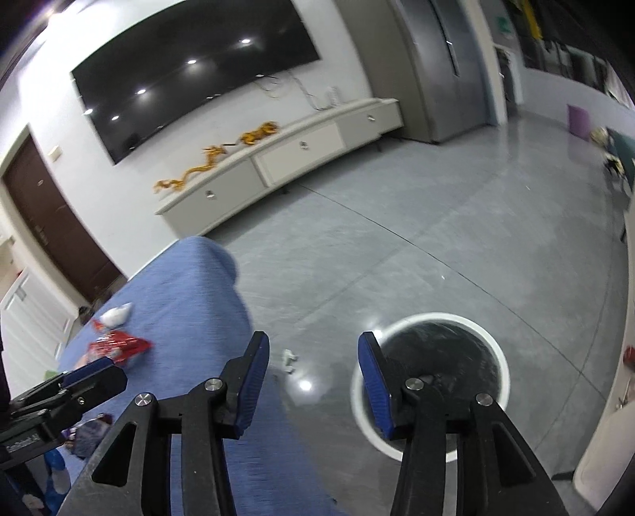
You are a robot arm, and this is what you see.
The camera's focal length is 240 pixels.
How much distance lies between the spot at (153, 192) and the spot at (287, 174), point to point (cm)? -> 91.8 centimetres
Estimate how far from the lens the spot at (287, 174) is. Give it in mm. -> 1426 millimetres
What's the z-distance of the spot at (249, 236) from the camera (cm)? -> 136.5 centimetres
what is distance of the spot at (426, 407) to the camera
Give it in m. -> 0.067 metres
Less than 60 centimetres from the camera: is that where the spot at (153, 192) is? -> no
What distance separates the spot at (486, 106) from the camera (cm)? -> 141.1 centimetres
